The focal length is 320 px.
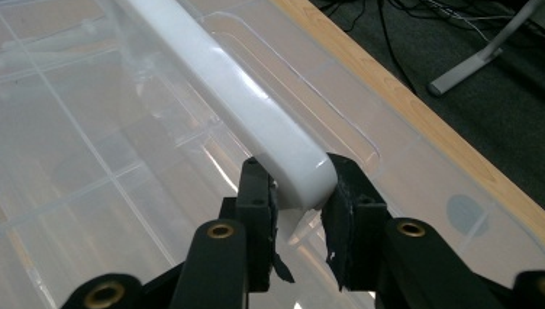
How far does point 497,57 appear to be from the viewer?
1.491 metres

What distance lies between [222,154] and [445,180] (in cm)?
25.8

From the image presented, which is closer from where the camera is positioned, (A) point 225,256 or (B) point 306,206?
(A) point 225,256

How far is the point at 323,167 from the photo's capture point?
91 millimetres

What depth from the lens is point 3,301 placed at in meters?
0.253

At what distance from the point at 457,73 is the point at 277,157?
61.19 inches

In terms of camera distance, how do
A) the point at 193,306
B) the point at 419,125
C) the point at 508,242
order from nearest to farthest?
the point at 193,306, the point at 508,242, the point at 419,125

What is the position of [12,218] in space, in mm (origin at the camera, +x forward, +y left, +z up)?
(283, 236, -58)

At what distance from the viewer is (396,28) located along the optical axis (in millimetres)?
1505

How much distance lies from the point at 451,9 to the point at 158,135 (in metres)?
1.790

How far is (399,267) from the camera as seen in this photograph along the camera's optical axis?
61 millimetres

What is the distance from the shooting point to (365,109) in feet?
1.295

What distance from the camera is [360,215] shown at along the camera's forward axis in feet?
0.244

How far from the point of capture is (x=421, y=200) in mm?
347

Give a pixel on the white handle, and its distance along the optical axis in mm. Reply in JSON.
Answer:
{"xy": [219, 77], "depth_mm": 103}

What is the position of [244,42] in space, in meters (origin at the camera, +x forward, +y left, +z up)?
(0.423, 0.038, 0.150)

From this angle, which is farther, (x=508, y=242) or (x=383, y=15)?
(x=383, y=15)

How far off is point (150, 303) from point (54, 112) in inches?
14.08
